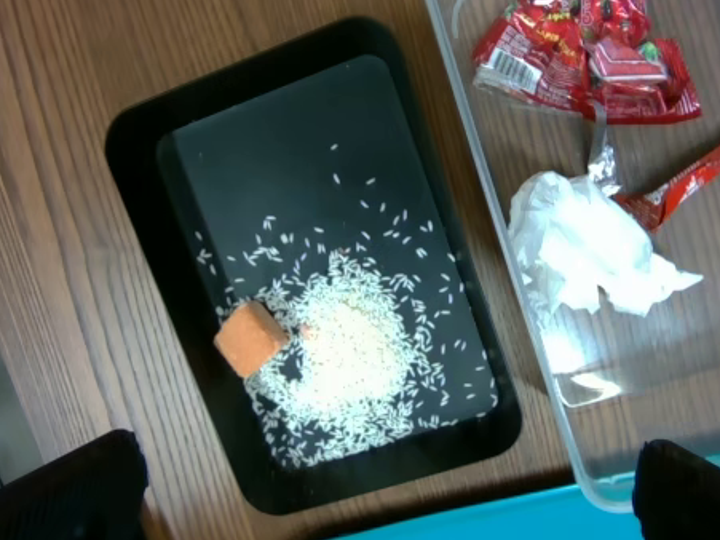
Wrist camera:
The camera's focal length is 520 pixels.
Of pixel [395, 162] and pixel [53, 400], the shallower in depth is pixel [395, 162].
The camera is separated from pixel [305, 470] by 367 mm.
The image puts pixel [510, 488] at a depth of 350 mm.
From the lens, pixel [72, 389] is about 389 mm away.
